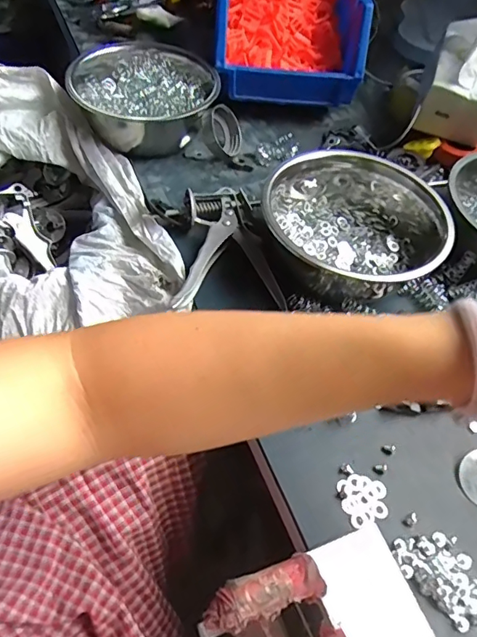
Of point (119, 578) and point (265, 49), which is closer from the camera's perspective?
point (119, 578)

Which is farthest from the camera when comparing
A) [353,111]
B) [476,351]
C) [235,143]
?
[353,111]

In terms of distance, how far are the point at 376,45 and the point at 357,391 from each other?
89.6cm

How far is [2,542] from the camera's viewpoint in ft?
1.349

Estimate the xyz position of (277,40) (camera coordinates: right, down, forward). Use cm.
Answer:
(5.0, -36.3, 61.5)

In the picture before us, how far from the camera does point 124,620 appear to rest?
0.411m

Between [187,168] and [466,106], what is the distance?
1.129 ft

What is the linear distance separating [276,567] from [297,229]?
1.073 feet

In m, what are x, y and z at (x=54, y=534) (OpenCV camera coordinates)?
(-0.159, 0.185, 0.419)

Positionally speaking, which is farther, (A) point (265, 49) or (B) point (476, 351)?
(A) point (265, 49)

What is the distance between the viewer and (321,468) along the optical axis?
1.286 ft

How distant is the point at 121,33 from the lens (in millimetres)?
686

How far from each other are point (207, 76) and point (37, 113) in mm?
214

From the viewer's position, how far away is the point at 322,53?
2.068ft

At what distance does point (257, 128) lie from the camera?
64.5cm

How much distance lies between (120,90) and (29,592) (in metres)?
0.520

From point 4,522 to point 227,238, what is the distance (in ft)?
1.093

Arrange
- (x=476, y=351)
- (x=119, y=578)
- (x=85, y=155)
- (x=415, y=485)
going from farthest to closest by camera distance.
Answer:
1. (x=85, y=155)
2. (x=119, y=578)
3. (x=415, y=485)
4. (x=476, y=351)

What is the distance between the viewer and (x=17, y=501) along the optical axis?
0.430 meters

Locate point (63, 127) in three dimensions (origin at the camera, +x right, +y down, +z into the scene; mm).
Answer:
(-207, -225, 551)

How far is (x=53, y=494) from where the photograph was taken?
17.00 inches

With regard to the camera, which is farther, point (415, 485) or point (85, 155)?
point (85, 155)

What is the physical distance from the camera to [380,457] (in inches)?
15.98
